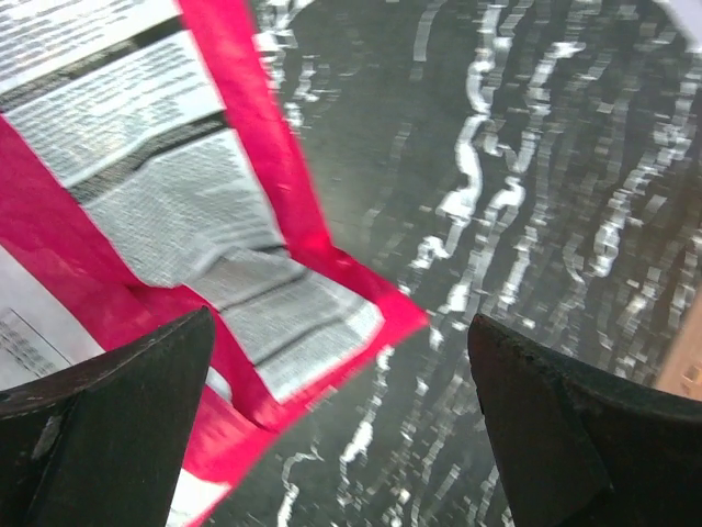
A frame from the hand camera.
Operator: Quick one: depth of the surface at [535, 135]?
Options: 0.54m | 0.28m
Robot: 0.28m
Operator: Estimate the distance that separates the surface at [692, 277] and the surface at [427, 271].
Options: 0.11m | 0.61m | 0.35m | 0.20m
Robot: 0.35m
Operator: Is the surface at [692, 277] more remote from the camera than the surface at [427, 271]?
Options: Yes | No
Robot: Yes
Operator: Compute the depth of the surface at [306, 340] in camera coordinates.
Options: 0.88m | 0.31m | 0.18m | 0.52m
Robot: 0.18m
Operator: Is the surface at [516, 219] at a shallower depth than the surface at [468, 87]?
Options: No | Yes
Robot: No
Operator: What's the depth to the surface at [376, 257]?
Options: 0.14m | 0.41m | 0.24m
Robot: 0.24m
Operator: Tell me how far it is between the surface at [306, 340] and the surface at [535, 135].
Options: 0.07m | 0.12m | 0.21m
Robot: 0.21m
